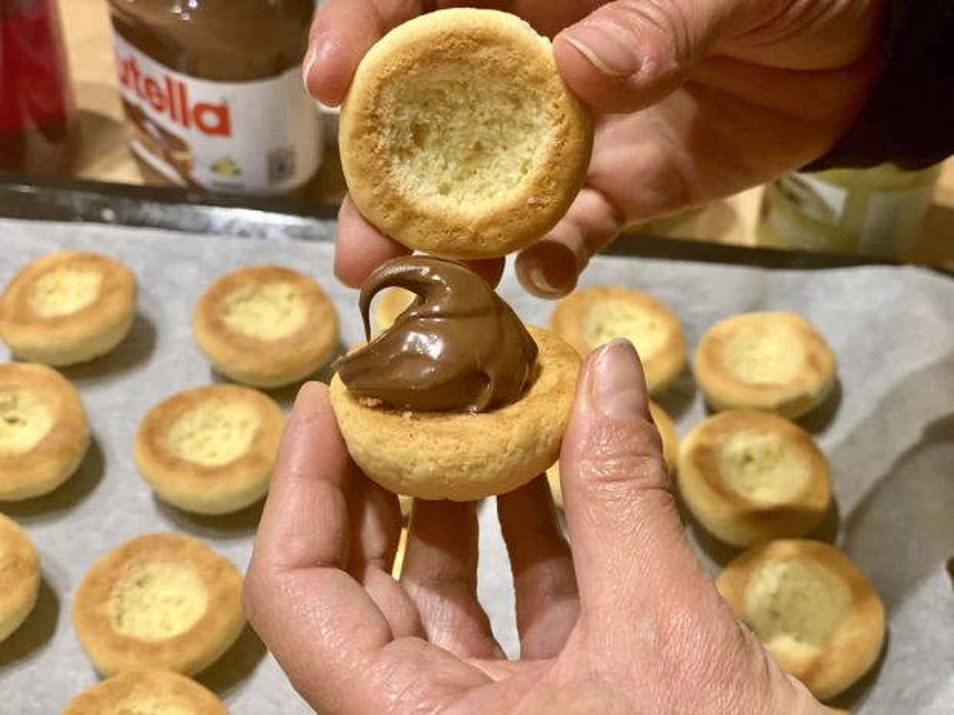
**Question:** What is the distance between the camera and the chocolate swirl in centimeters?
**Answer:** Maybe 34.7 cm.

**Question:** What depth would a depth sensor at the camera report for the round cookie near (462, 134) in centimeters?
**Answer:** Maybe 36.8 cm.

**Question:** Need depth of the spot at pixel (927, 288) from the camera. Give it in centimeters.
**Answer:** 53.5 cm.

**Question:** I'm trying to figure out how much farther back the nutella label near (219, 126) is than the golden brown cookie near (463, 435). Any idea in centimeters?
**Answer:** 19.1 cm behind.

